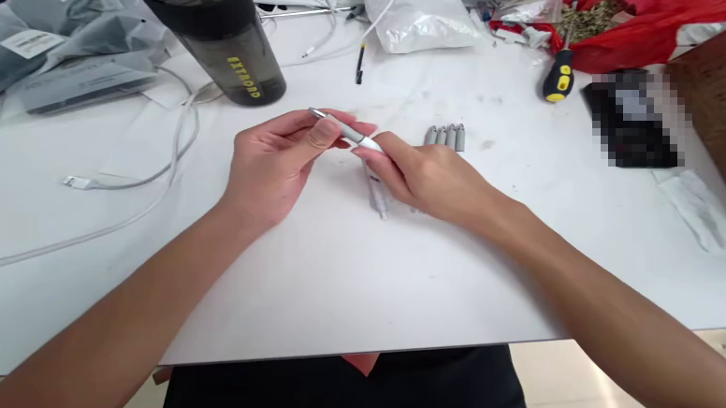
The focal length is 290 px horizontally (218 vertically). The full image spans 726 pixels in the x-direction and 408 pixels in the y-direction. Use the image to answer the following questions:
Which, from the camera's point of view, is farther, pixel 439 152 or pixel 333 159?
pixel 333 159

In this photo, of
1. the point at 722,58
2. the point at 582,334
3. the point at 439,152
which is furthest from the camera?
the point at 722,58

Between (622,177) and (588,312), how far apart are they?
0.223 meters

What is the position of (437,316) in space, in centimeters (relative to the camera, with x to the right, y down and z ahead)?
(7.0, 13.2, 29.8)

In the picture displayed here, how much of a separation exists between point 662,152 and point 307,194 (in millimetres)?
458

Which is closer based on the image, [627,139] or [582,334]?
[582,334]

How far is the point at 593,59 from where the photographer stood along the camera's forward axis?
0.352 metres

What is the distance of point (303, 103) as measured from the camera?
35.7cm

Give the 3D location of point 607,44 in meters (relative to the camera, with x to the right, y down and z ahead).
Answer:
(0.317, -0.272, 0.320)

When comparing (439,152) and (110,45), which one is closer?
(439,152)

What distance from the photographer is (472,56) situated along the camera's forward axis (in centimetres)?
38.0

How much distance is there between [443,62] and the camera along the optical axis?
376mm

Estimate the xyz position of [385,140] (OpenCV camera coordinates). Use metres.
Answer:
(0.019, -0.073, 0.242)

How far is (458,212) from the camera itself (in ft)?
0.812

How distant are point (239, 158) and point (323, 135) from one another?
2.95 inches

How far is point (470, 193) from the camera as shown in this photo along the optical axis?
0.805 feet

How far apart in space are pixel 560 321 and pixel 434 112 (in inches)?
12.34

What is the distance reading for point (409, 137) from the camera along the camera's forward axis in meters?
0.345

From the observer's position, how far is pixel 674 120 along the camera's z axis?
34.8cm

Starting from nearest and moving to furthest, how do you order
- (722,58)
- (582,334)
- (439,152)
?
(439,152)
(582,334)
(722,58)

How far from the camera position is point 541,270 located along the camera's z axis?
259mm

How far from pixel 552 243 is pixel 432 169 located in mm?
137

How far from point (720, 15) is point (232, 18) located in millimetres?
502
